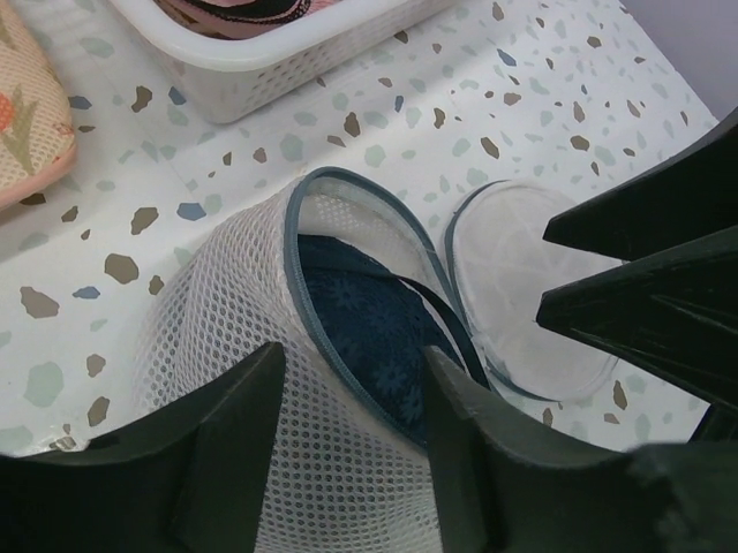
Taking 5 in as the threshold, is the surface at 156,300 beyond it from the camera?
Yes
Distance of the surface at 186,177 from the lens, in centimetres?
26.7 cm
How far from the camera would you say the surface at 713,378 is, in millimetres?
140 mm
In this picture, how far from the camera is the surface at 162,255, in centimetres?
24.9 cm
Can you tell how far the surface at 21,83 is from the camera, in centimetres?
22.0 cm
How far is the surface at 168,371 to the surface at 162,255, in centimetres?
9.6 cm
